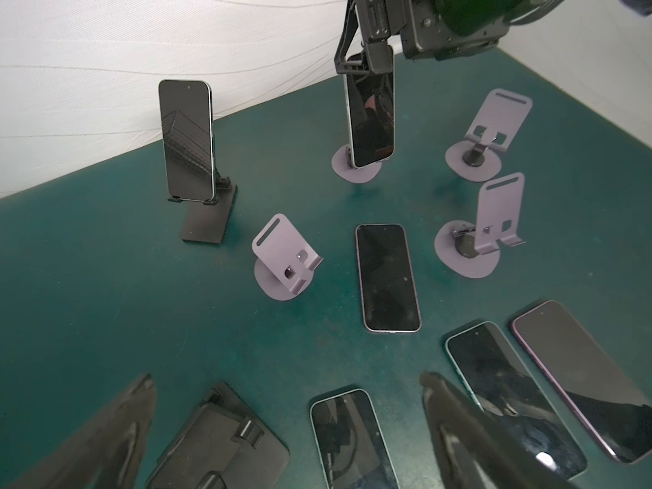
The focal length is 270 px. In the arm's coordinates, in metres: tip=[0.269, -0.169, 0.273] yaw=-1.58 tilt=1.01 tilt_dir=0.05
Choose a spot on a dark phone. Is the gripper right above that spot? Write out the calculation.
Dark phone: pixel (388, 296)
Going straight down, the gripper lands at: (304, 405)
Offset right in the picture ≈ 0.118 m
Offset up in the picture ≈ 0.116 m
Picture right, in the arm's axes = (cos(yaw), sin(yaw)) = (cos(-1.58), sin(-1.58)) = (-0.009, -1.000)
Picture up, in the arm's axes = (-sin(yaw), cos(yaw)) = (1.000, -0.009)
Move = offset right × picture right + offset up × picture up = 0.118 × (-0.009, -1.000) + 0.116 × (1.000, -0.009) = (0.115, -0.119) m
Target = tip + move = (0.269, -0.169) + (0.115, -0.119) = (0.384, -0.288) m
Distance to move = √(0.115² + (-0.119)²) = 0.165 m
Lined up (within 0.02 m)? 0.165 ≥ 0.02, so no
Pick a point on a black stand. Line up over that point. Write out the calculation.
Black stand: pixel (204, 226)
Going straight down, the gripper lands at: (304, 405)
Offset right in the picture ≈ -0.152 m
Offset up in the picture ≈ 0.236 m
Picture right, in the arm's axes = (cos(yaw), sin(yaw)) = (cos(-1.58), sin(-1.58)) = (-0.009, -1.000)
Picture up, in the arm's axes = (-sin(yaw), cos(yaw)) = (1.000, -0.009)
Move = offset right × picture right + offset up × picture up = -0.152 × (-0.009, -1.000) + 0.236 × (1.000, -0.009) = (0.237, 0.150) m
Target = tip + move = (0.269, -0.169) + (0.237, 0.150) = (0.506, -0.019) m
Distance to move = √(0.237² + 0.150²) = 0.280 m
Lined up to begin with (within 0.02 m)? 0.280 ≥ 0.02, so no
